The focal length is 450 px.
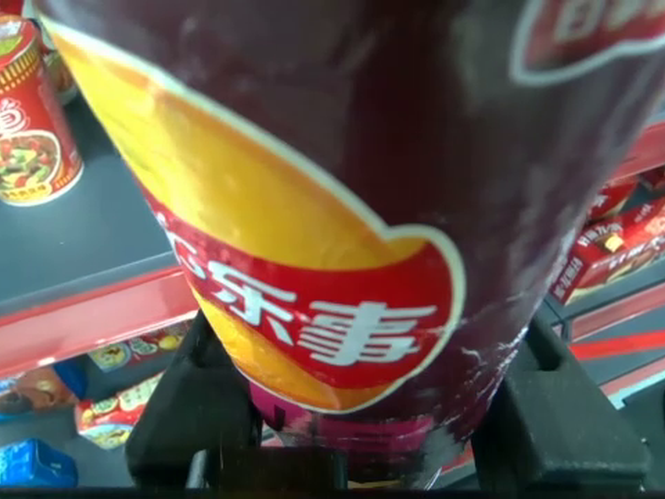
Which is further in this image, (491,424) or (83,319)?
(83,319)

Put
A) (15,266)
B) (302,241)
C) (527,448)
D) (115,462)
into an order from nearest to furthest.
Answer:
(302,241) < (527,448) < (15,266) < (115,462)

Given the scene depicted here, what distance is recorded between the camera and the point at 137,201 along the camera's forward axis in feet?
1.014

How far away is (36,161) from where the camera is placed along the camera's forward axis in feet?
0.977

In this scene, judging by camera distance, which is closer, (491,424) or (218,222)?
(218,222)

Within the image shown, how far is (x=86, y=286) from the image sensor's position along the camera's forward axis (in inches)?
10.40

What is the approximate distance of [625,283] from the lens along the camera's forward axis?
2.472 ft

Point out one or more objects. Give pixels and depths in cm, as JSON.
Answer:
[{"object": "red-edged shelf", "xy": [15, 290], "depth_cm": 25.6}]

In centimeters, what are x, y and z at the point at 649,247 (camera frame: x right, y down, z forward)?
(49.2, -0.3, 71.1)

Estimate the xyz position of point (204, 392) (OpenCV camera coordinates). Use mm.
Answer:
(-22, 25, 77)

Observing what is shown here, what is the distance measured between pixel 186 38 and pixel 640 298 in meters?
0.902

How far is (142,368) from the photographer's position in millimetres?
641

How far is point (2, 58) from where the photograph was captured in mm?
254

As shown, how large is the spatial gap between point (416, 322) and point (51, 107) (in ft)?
1.086

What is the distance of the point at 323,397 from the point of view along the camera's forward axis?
2.53 inches

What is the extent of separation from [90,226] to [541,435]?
0.298 meters

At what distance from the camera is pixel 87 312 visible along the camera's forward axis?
267mm

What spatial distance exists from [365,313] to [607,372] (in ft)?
4.002
